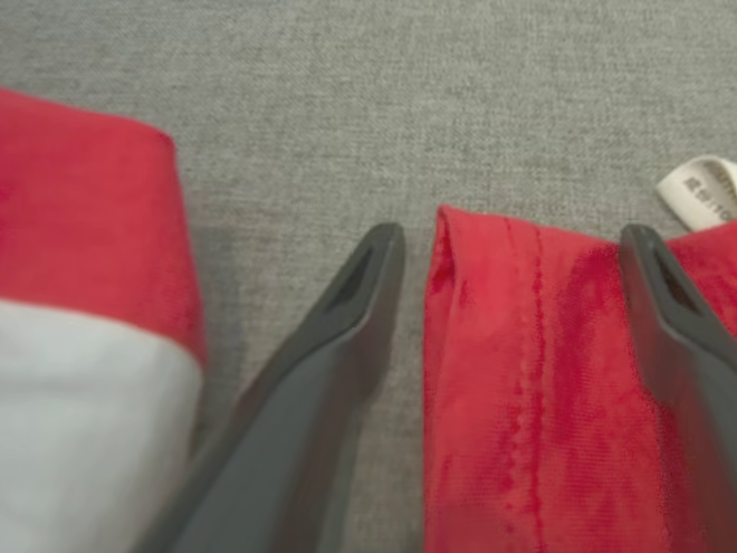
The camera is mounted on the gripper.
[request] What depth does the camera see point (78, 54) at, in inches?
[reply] 5.7 inches.
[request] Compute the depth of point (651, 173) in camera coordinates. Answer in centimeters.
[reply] 9.8 centimeters.
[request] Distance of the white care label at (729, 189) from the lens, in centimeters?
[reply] 8.9 centimeters.
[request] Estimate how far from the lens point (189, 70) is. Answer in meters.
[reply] 0.135 meters.
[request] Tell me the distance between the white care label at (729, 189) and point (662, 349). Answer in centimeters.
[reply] 3.8 centimeters.
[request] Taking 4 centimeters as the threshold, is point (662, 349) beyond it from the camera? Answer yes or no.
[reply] Yes.
